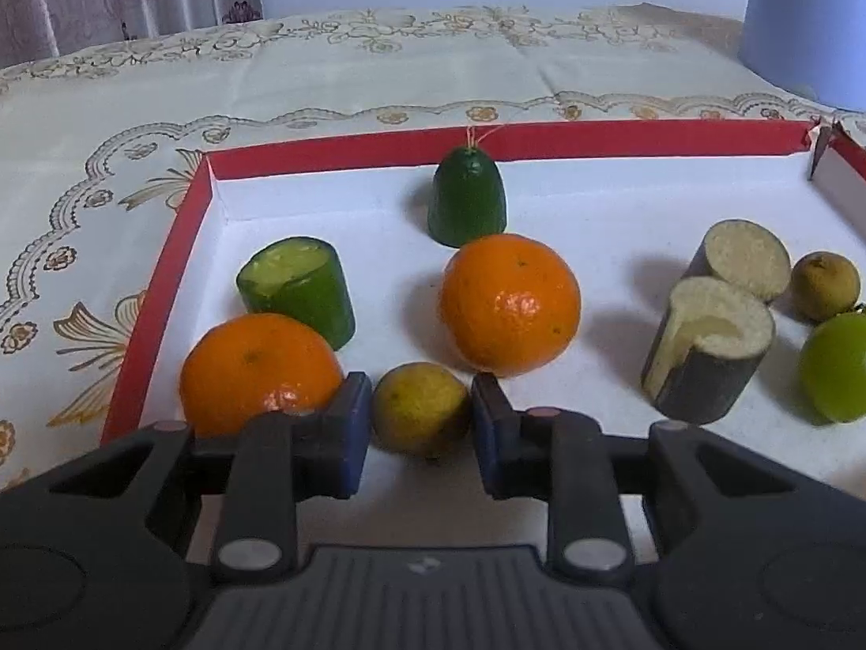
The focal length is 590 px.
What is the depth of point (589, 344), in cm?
19.0
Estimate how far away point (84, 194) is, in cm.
27.8
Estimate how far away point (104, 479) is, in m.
0.078
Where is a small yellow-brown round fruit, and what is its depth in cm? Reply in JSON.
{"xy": [421, 407], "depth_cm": 14.0}
